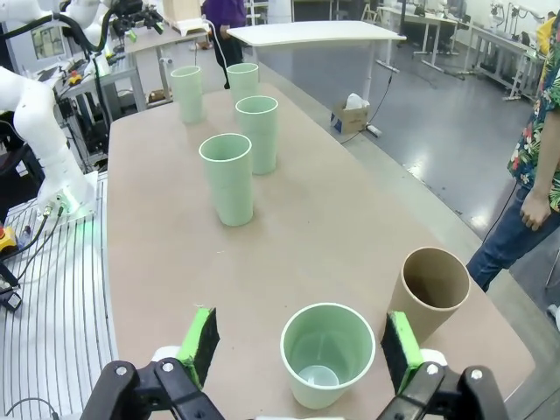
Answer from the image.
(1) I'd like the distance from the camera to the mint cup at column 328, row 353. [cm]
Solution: 37
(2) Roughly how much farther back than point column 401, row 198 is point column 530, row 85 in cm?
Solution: 131
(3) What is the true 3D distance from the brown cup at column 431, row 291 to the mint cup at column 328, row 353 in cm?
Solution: 16
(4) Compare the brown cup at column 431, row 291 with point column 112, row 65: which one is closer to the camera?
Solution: brown cup at column 431, row 291
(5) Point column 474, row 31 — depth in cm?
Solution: 369
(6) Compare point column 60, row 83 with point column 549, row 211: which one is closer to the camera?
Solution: point column 549, row 211
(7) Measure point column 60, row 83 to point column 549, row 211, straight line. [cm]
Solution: 301
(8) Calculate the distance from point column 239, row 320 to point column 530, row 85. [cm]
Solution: 528
